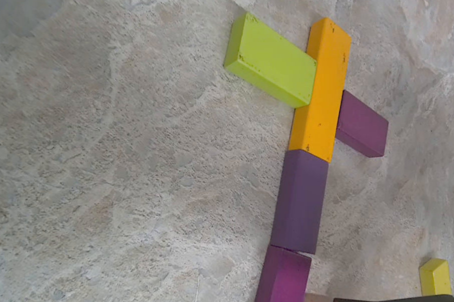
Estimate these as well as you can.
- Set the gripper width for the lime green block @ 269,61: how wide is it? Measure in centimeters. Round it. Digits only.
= 3
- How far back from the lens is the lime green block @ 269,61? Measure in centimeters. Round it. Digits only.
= 20
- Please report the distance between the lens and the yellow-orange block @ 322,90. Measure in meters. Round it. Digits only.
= 0.23
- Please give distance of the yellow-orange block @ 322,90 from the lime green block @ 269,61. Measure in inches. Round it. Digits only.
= 2
